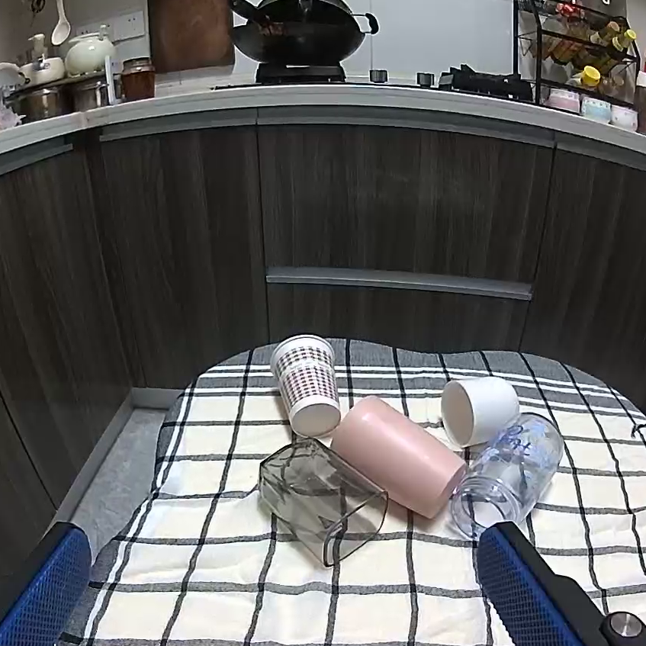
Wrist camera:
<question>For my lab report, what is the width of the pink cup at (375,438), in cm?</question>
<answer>6.1 cm</answer>
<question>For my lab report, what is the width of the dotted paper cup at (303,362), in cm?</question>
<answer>5.7 cm</answer>
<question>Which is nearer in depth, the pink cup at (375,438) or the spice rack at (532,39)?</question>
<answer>the pink cup</answer>
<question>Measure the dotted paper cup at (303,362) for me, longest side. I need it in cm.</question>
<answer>11.0 cm</answer>
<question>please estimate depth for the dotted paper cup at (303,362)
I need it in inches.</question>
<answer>19.3 in</answer>
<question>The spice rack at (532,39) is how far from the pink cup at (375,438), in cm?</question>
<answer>133.1 cm</answer>
